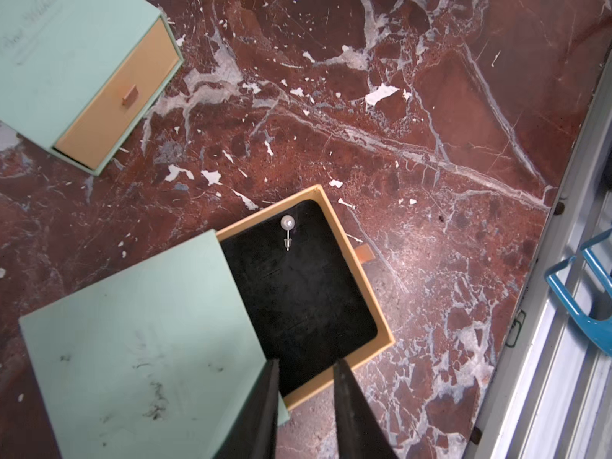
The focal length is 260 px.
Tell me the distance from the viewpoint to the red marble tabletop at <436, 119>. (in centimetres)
Depth: 19.2 centimetres.
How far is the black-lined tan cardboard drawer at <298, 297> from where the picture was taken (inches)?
It's about 5.6 inches away.
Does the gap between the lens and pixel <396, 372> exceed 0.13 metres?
yes
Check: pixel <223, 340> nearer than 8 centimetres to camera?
no
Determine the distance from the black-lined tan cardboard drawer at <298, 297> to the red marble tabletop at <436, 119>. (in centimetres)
16.0 centimetres or so.
